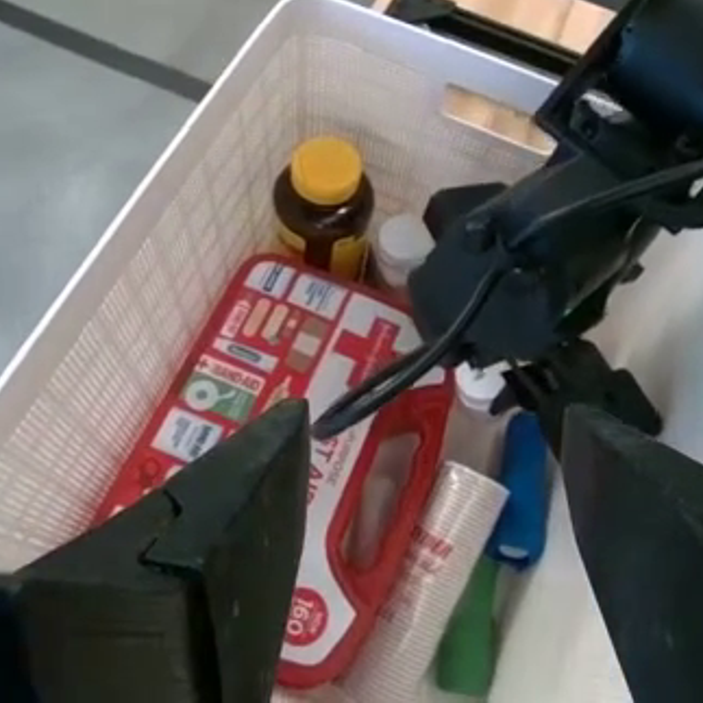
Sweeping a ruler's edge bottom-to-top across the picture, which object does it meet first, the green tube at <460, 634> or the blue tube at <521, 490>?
the green tube
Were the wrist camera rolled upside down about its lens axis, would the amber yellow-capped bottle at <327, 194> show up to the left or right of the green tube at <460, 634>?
right
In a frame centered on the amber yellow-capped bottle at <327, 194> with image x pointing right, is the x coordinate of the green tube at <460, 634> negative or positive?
positive
